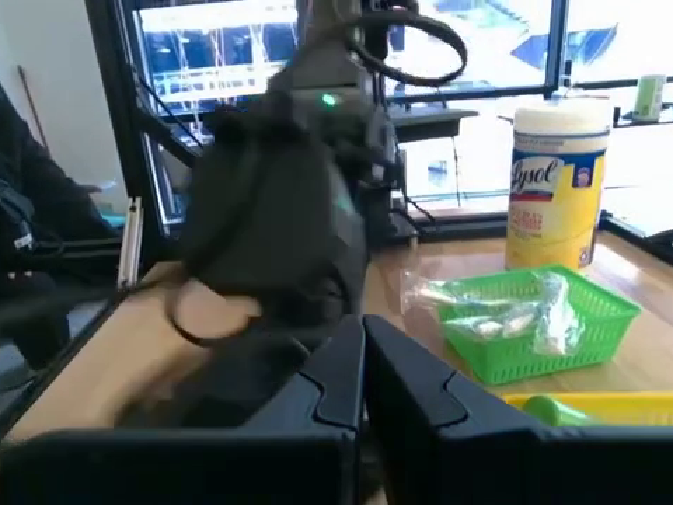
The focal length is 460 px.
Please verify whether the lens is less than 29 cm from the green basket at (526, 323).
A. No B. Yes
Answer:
A
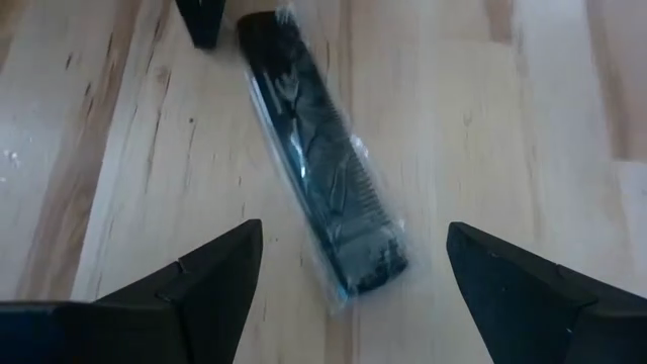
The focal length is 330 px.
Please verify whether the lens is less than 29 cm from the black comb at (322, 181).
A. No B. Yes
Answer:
B
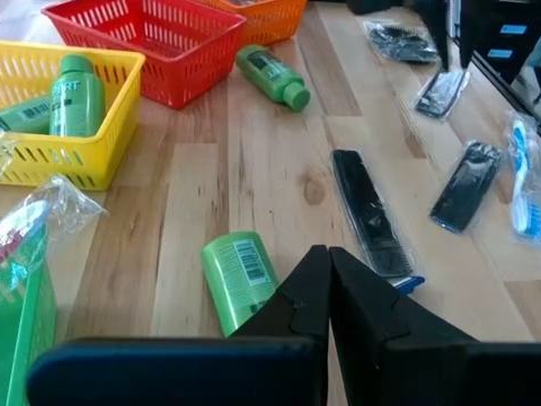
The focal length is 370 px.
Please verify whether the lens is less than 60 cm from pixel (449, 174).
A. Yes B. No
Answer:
A
